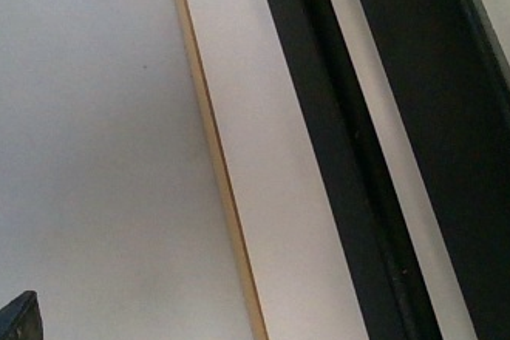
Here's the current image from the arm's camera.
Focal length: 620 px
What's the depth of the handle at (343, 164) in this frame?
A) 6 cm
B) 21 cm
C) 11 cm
C
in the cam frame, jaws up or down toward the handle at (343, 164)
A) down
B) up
B
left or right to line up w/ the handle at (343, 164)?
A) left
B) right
B
